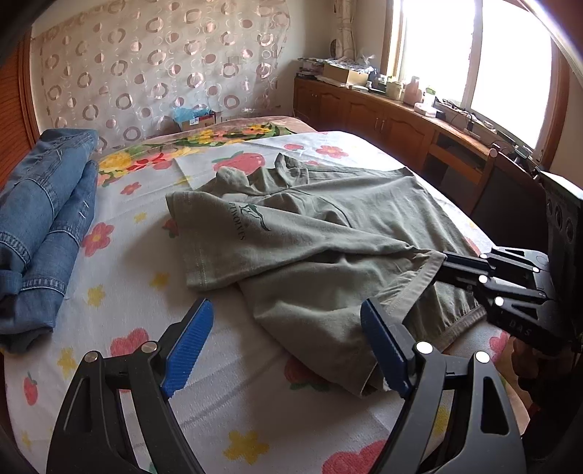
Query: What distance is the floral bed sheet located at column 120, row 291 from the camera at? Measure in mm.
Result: About 157mm.
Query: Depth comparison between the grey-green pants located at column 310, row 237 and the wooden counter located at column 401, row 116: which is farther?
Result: The wooden counter.
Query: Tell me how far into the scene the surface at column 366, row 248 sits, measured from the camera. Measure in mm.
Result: About 181mm.
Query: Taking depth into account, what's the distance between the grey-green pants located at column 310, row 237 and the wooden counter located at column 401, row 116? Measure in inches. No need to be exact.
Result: About 56in.
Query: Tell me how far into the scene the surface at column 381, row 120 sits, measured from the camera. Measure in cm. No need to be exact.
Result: About 125cm.
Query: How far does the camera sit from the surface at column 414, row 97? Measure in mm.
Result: About 1134mm.
